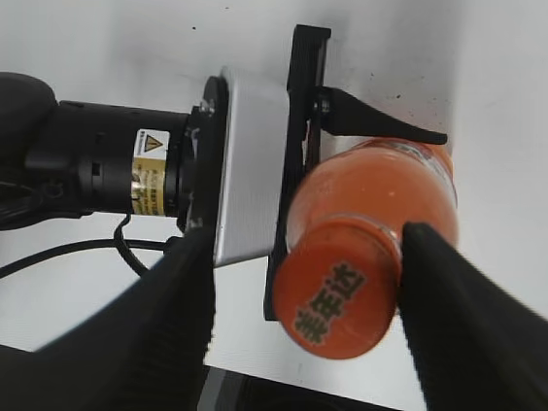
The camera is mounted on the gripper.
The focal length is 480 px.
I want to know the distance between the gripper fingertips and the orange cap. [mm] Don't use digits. twelve millimetres
